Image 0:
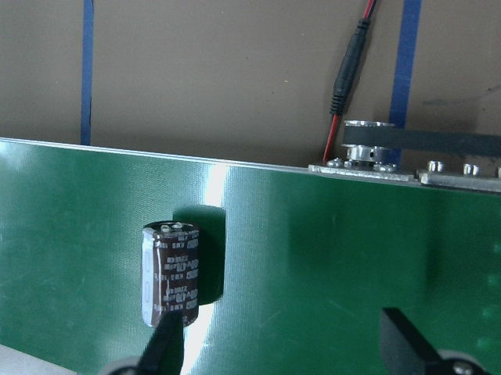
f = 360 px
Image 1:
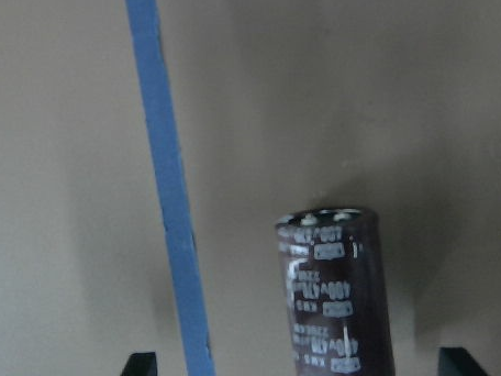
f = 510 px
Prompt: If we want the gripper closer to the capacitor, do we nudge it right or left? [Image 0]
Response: left

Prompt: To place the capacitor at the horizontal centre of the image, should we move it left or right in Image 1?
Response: left

